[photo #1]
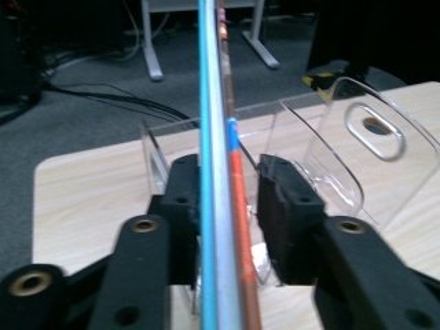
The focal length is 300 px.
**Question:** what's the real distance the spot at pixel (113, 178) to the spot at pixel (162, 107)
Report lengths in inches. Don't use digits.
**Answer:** Forty-eight inches.

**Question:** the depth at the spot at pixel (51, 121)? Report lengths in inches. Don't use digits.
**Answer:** Fifty-seven inches.

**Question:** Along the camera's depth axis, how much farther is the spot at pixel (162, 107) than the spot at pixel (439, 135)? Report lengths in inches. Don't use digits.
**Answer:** Forty-one inches.

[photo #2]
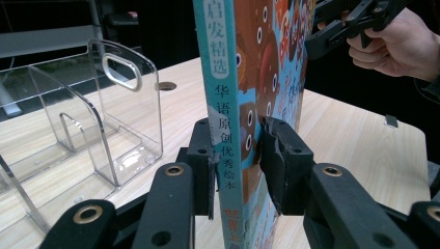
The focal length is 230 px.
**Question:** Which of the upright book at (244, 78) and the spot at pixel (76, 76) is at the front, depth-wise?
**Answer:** The upright book at (244, 78).

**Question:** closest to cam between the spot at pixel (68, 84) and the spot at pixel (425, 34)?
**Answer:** The spot at pixel (425, 34).

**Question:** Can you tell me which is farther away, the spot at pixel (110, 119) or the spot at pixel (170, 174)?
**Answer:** The spot at pixel (110, 119).

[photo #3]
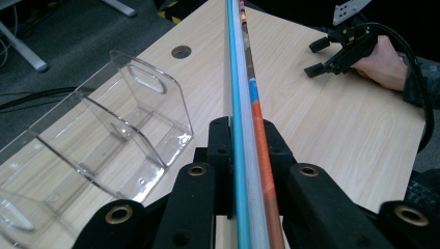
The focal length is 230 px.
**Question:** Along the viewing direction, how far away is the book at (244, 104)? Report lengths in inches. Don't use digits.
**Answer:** Four inches.

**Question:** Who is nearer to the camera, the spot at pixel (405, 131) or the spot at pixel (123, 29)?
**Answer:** The spot at pixel (405, 131).

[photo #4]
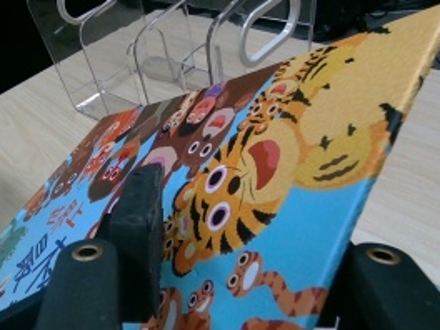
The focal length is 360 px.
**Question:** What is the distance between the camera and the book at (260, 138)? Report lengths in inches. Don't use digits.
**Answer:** Four inches.

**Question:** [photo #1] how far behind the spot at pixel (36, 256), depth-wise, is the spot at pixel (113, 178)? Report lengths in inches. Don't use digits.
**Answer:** Three inches.

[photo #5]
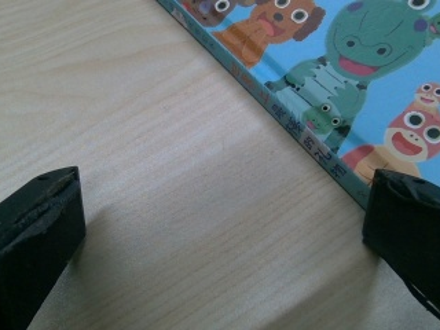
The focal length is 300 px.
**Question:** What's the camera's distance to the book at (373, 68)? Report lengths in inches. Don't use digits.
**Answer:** Four inches.

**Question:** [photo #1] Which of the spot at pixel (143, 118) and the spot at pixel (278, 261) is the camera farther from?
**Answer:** The spot at pixel (143, 118).

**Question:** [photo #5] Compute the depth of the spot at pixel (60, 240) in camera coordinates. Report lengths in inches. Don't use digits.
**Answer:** Three inches.

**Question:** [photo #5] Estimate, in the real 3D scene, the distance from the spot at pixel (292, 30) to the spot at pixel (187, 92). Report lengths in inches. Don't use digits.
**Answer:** Two inches.

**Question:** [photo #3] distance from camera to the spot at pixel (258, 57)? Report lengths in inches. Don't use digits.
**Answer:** Twenty-one inches.

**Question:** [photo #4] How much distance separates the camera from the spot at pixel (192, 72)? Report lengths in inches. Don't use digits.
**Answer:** Thirteen inches.

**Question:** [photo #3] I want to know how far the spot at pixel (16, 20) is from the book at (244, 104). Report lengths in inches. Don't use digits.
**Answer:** Ninety-four inches.

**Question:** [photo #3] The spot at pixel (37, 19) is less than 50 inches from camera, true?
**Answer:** Nope.

